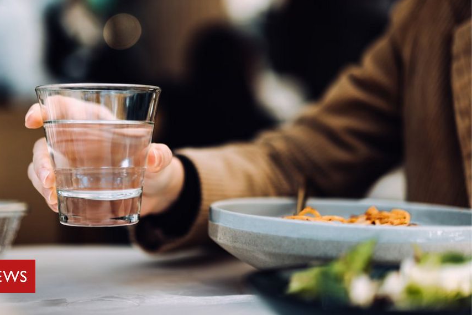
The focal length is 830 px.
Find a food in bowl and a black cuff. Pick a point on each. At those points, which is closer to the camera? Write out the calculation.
Food in bowl: at (358, 220), depth ≈ 59.3 cm
Black cuff: at (174, 213), depth ≈ 73.3 cm
Depths: 59.3 < 73.3
Closer: food in bowl
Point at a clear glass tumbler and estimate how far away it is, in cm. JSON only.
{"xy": [99, 148], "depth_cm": 54.4}
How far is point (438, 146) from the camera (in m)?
0.813
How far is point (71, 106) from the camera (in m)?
0.539
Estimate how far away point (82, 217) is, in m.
0.555
